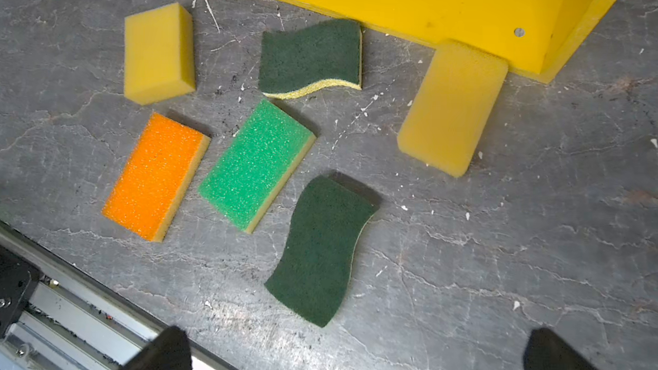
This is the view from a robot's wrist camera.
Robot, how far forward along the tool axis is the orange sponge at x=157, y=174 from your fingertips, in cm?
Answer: 26.0 centimetres
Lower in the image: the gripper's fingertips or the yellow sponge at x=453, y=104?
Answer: the gripper's fingertips
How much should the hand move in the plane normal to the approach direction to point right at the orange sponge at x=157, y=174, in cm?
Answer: 20.9 centimetres left, then 11.1 centimetres down
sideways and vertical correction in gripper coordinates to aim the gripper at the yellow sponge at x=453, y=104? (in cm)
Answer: 9.1 centimetres right, then 3.5 centimetres down
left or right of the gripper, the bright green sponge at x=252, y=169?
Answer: left
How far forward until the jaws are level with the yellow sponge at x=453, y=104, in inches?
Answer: 9.9 inches
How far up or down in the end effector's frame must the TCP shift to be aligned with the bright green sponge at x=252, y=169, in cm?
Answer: 9.9 centimetres down
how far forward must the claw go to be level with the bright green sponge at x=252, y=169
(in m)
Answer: 0.246 metres
